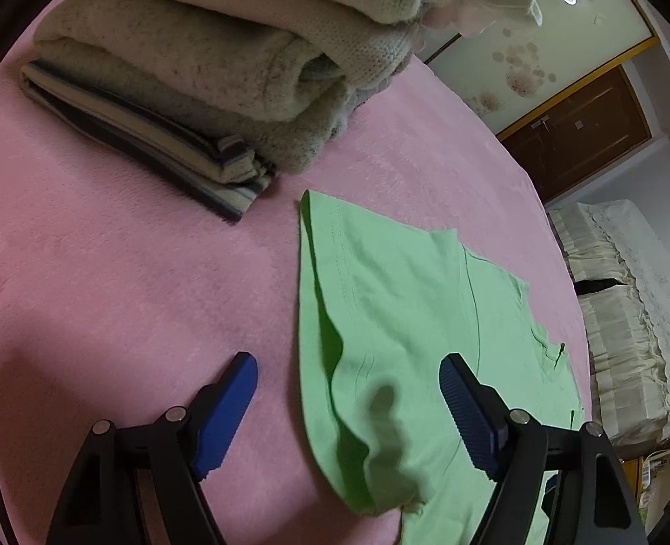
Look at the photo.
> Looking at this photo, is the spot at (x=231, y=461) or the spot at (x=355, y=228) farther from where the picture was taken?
The spot at (x=355, y=228) lies farther out.
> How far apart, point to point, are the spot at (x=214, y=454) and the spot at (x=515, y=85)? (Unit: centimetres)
The distance is about 216.4 centimetres.
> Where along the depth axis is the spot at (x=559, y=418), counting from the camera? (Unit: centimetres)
I'd say 25.4 centimetres.
